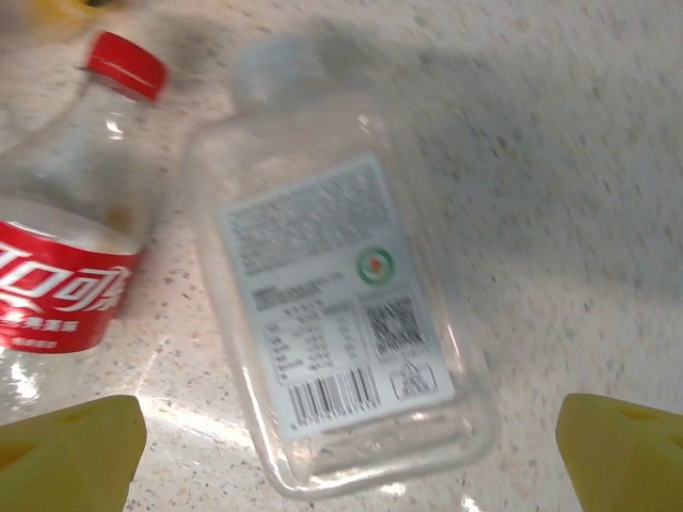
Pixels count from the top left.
How far is the red-capped bottle at x=75, y=200 displaced sideways from the gripper fingers? Answer in mm. A rough figure will do.
Looks like 108 millimeters to the left.
Which side would I find the white cap at x=279, y=63 on relative to my fingers, left or right?
Left.
How far should the end effector advance along its axis to be level with the red-capped bottle at x=75, y=200? Answer in mm. A rough figure will do.
89 millimeters.
